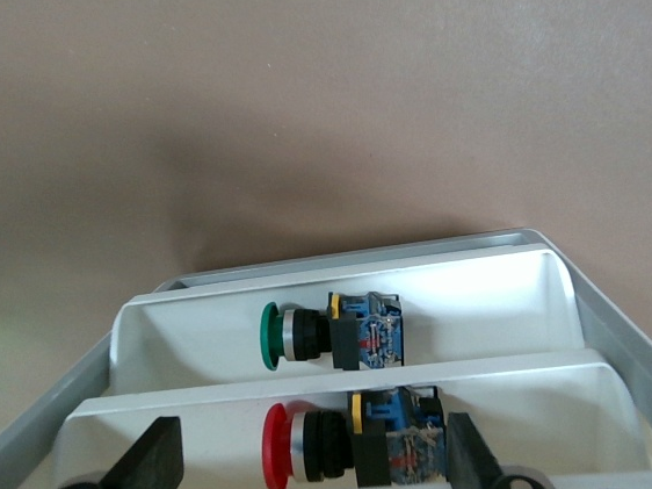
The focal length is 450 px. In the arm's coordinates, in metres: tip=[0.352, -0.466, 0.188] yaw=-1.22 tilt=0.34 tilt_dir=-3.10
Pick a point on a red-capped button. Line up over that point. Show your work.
Red-capped button: at (341, 443)
Going straight down, the gripper lands at: (340, 314)
Gap right in the picture: about 0.008 m
Gap up in the picture: about -0.021 m
Picture right, in the arm's axes = (cos(yaw), sin(yaw)) = (cos(-1.22), sin(-1.22)) = (0.344, -0.939)
Picture up, in the arm's axes = (-sin(yaw), cos(yaw)) = (0.939, 0.344)
Move = gap right * picture right + gap up * picture up = 0.008 * (0.344, -0.939) + (-0.021) * (0.939, 0.344) = (-0.017, -0.015) m
New position = tip + move = (0.352, -0.466) + (-0.017, -0.015) = (0.335, -0.481) m
Distance to move = sqrt((-0.017)^2 + (-0.015)^2) = 0.023 m
Lined up before the move (within 0.02 m)? 0.023 >= 0.02, so no
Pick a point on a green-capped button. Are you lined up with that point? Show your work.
Green-capped button: at (324, 332)
Going straight down, the gripper lands at: (340, 314)
Gap right in the picture: about -0.009 m
Gap up in the picture: about -0.013 m
Picture right, in the arm's axes = (cos(yaw), sin(yaw)) = (cos(-1.22), sin(-1.22)) = (0.344, -0.939)
Picture up, in the arm's axes = (-sin(yaw), cos(yaw)) = (0.939, 0.344)
Move = gap right * picture right + gap up * picture up = -0.009 * (0.344, -0.939) + (-0.013) * (0.939, 0.344) = (-0.015, 0.004) m
New position = tip + move = (0.352, -0.466) + (-0.015, 0.004) = (0.337, -0.462) m
Distance to move = sqrt((-0.015)^2 + 0.004^2) = 0.016 m
Lined up (within 0.02 m)? 0.016 < 0.02, so yes
